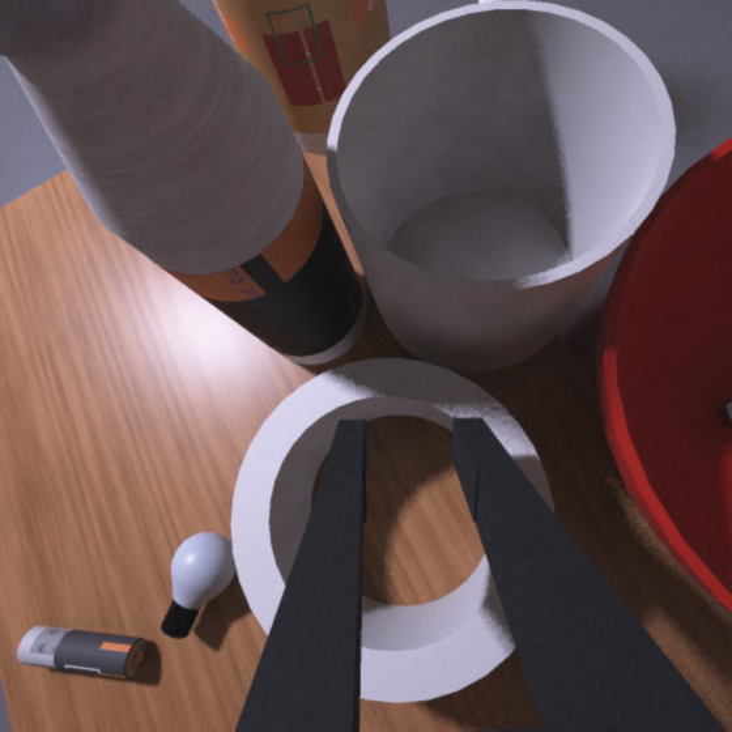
From where the picture was taken, the mug seen at (496, 174) is about 19.8 centimetres away.
The bulb seen at (198, 579) sits 17.2 centimetres from the camera.
Checking the bottle seen at (190, 164) against the spot at pixel (701, 174), the farther from the camera turns out to be the spot at pixel (701, 174).
Measured from the camera, the battery seen at (83, 651) is 18.3 centimetres away.
A straight line from the bulb seen at (198, 579) to the bottle seen at (190, 164) would be 14.9 centimetres long.
